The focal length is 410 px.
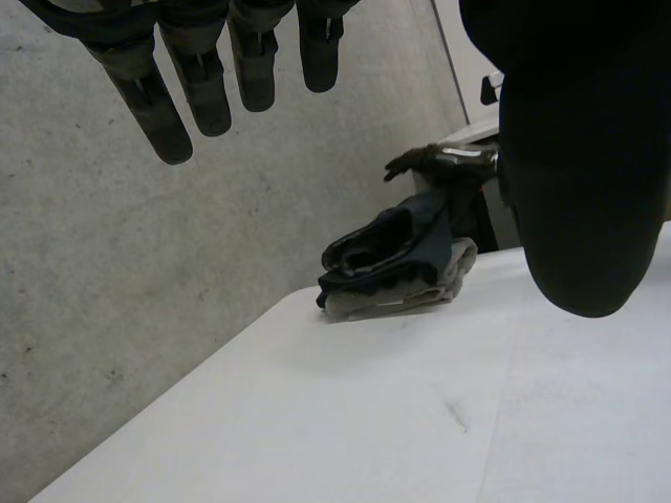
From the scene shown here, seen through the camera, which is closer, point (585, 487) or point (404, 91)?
point (585, 487)

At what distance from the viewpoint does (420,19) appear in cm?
221.3

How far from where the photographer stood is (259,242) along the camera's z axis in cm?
92.5

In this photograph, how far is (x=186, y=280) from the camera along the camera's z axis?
0.753 meters

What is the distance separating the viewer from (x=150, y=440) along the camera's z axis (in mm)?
535

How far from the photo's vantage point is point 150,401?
65.8 centimetres

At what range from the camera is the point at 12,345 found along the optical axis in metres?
0.526

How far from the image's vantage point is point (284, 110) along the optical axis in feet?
3.567

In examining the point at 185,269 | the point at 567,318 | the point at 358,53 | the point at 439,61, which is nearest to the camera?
the point at 567,318

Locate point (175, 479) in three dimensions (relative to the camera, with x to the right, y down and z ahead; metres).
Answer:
(-0.169, 0.236, 0.429)

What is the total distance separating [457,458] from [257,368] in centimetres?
37.4

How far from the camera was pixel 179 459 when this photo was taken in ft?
1.519

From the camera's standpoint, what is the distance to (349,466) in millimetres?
353

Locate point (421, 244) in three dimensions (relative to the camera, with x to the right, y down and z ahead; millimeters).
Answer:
(118, -14, 569)

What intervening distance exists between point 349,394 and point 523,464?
20.6cm

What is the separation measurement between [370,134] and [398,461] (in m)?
1.287

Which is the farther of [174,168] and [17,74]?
[174,168]

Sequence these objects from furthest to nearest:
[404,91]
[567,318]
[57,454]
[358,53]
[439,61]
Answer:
[439,61] → [404,91] → [358,53] → [57,454] → [567,318]

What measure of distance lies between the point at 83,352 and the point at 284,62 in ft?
2.897

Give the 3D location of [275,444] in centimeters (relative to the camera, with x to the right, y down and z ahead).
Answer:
(-6.3, 19.6, 42.2)

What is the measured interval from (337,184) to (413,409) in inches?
35.89

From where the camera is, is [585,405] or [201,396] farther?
[201,396]

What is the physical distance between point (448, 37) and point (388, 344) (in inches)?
96.03
